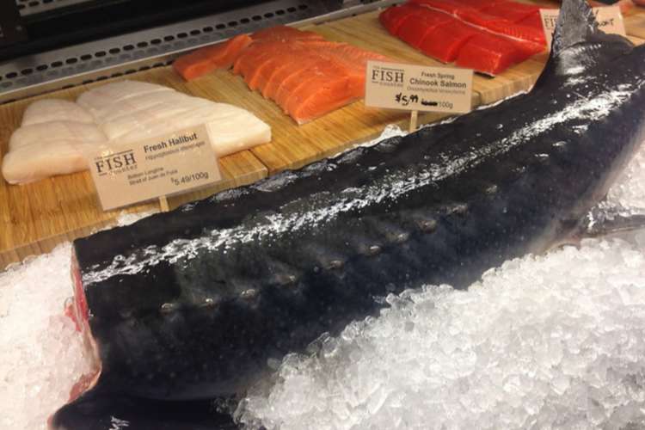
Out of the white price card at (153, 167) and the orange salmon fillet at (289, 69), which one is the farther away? The orange salmon fillet.
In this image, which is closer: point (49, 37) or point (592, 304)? Point (592, 304).
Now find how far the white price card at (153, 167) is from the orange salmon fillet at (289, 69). 11.0 inches.
